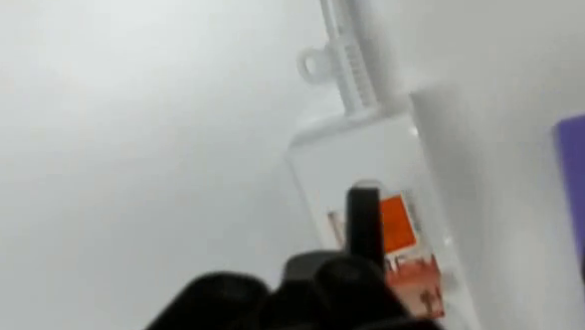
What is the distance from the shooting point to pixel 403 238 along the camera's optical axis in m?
0.266

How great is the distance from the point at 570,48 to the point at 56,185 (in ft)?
0.709

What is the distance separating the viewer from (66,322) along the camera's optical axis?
335 millimetres

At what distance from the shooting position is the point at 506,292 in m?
0.305

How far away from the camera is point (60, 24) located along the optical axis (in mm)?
300

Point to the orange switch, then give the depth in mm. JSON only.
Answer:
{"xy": [398, 224], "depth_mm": 264}

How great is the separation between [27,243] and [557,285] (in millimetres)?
225

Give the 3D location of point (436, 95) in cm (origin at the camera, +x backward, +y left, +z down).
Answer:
(-28.7, -5.7, -2.8)

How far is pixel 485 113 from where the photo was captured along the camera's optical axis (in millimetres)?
286

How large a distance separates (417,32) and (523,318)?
5.07 inches

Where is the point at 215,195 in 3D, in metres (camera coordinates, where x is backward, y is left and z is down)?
(-0.310, 0.031, 0.013)

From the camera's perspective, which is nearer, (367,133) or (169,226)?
(367,133)

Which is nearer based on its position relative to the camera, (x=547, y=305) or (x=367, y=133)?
(x=367, y=133)

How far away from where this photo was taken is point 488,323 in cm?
30.9

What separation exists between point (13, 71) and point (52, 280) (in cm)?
9.1

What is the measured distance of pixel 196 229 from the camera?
1.033ft

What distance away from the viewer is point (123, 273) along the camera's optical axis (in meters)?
0.325

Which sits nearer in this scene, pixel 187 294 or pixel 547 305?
pixel 187 294
